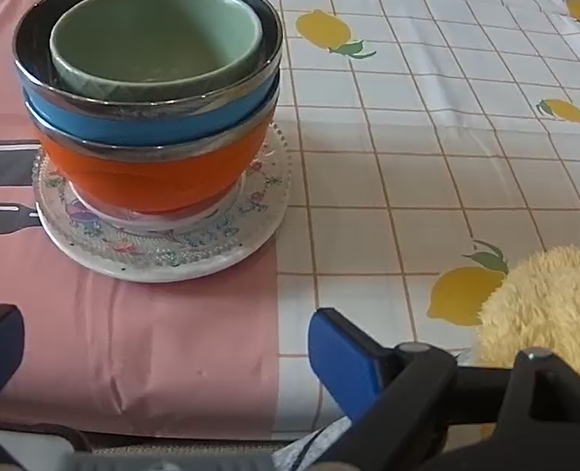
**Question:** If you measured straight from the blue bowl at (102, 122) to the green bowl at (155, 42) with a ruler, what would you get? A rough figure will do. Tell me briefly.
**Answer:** Estimated: 0.08 metres.

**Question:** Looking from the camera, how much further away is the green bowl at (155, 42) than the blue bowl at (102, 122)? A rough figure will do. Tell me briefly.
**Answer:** Estimated 0.06 metres.

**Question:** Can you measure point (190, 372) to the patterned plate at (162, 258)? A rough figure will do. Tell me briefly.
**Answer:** I get 0.06 metres.

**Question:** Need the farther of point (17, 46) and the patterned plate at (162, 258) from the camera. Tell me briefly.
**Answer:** My answer is the patterned plate at (162, 258).

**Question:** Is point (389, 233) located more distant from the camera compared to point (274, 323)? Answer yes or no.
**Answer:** yes

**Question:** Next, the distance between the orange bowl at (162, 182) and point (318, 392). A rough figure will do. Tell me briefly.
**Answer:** About 0.12 metres, straight-line.

